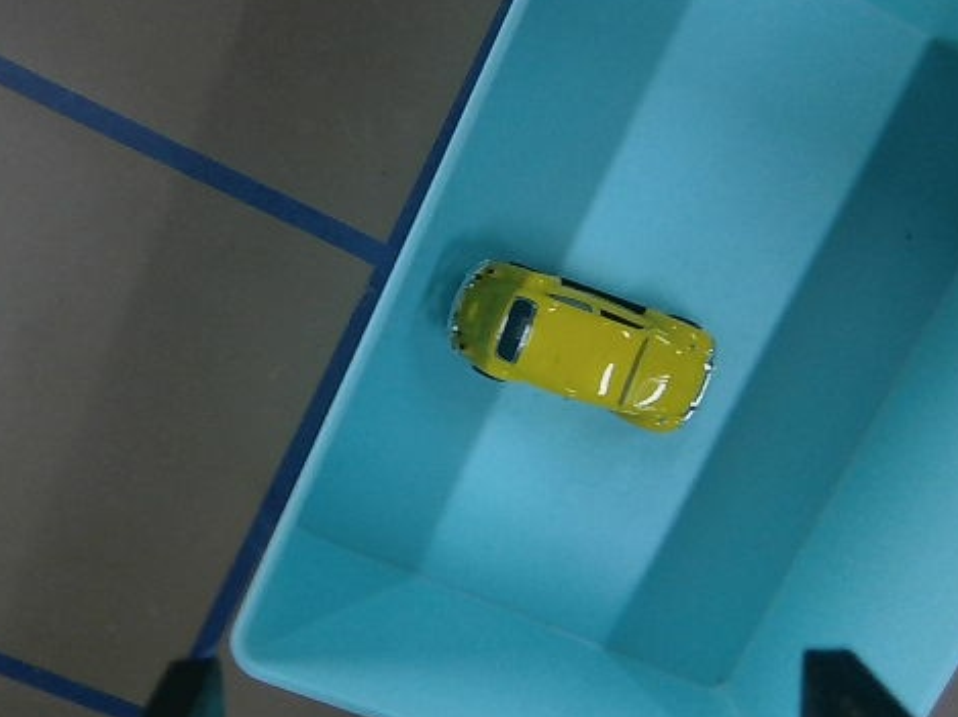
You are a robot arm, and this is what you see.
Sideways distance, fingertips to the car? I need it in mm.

35 mm right.

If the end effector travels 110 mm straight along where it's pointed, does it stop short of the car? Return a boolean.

True

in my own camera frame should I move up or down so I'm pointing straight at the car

Up.

